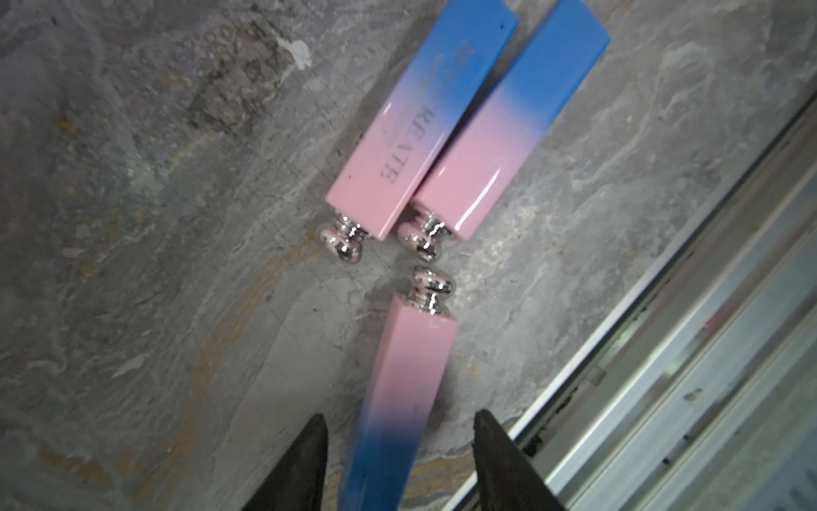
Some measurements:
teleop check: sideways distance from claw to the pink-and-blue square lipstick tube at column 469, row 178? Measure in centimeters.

1.9 centimeters to the right.

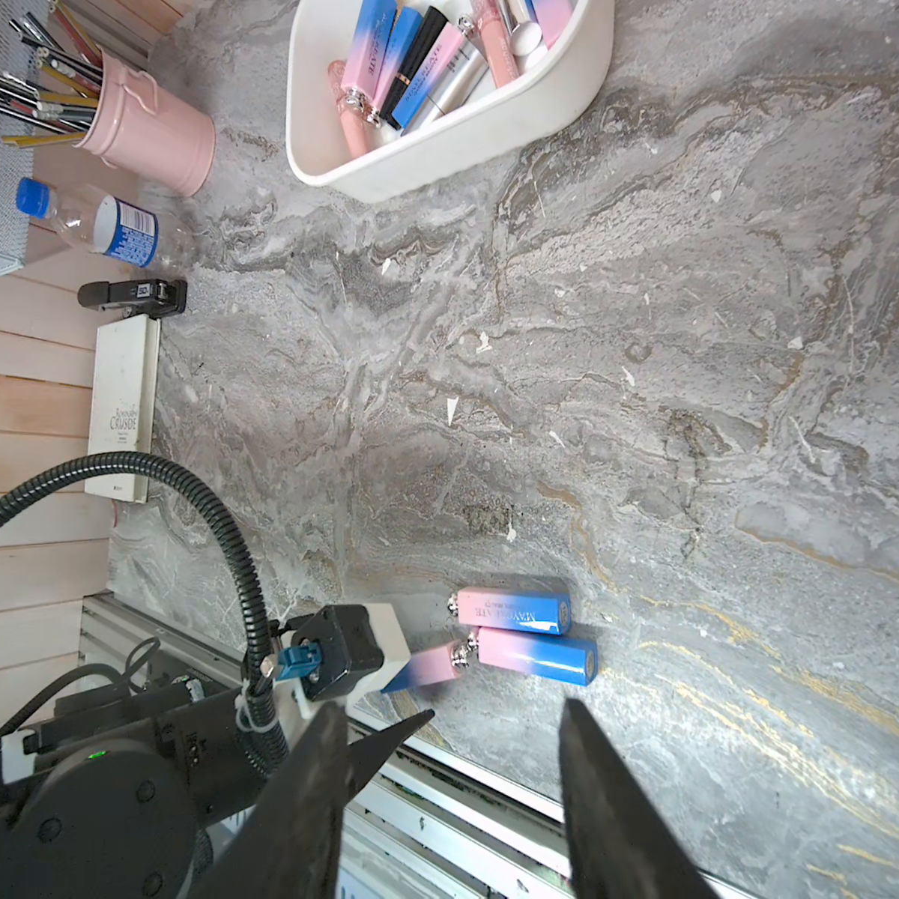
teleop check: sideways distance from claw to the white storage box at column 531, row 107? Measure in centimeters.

4.1 centimeters to the right.

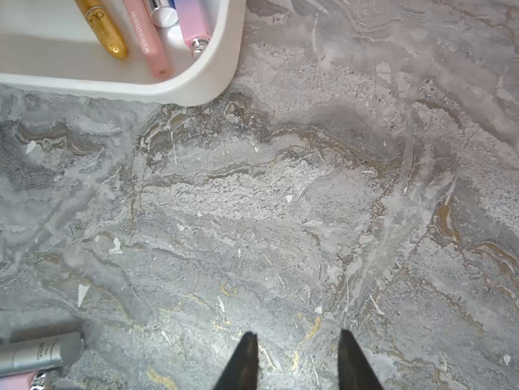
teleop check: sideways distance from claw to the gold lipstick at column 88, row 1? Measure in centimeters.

17.6 centimeters to the left.

